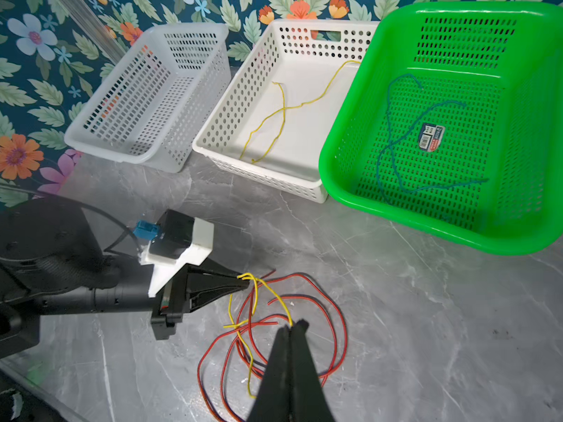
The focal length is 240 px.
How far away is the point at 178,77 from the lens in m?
0.662

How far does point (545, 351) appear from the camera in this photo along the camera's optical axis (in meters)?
0.265

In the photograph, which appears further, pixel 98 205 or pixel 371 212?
pixel 98 205

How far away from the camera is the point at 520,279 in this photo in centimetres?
29.5

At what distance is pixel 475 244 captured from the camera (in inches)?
9.41

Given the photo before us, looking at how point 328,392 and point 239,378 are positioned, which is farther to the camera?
point 239,378

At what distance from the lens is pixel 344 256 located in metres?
0.364

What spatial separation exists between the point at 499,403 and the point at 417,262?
0.157 m

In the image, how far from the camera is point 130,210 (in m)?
0.521

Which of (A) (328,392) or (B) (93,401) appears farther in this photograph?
(B) (93,401)

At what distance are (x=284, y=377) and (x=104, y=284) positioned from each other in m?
0.229

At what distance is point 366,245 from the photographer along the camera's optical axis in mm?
362

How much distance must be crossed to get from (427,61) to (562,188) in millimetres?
312

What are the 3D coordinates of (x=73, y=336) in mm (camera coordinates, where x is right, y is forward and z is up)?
(-374, 435, -210)

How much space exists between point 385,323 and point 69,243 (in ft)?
1.157

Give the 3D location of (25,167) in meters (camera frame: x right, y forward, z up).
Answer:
(-0.647, 0.603, 0.104)

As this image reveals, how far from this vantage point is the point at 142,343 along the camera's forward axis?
39.5 centimetres

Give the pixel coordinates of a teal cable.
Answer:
(388, 117)
